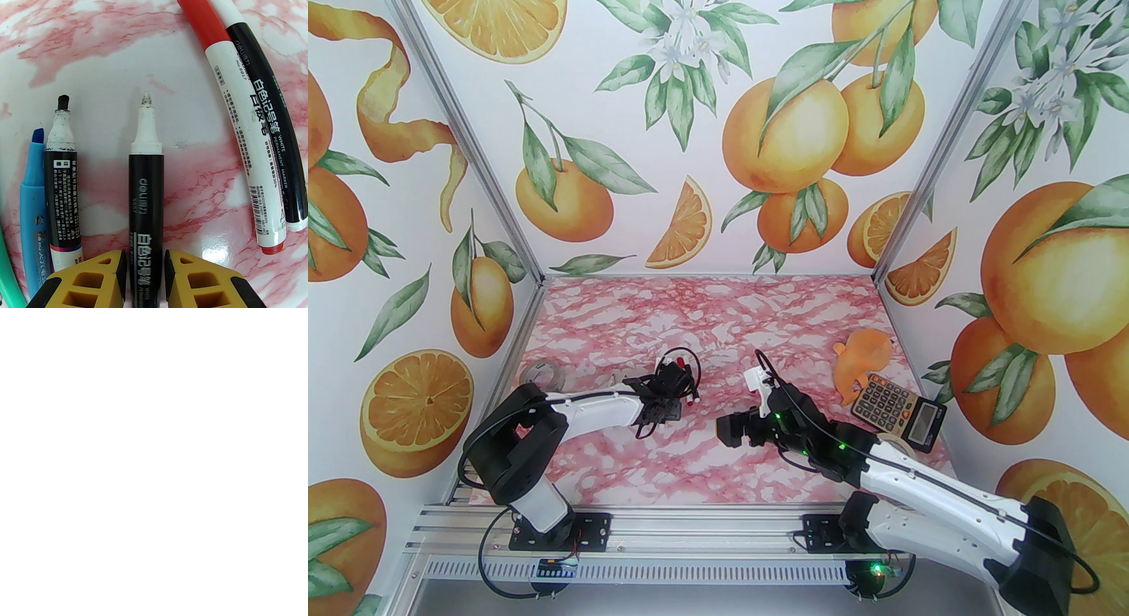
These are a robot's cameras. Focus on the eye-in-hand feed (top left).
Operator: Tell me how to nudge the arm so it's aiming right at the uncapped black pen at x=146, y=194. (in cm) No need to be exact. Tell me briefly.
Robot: Shift 1 centimeter right and 3 centimeters up.
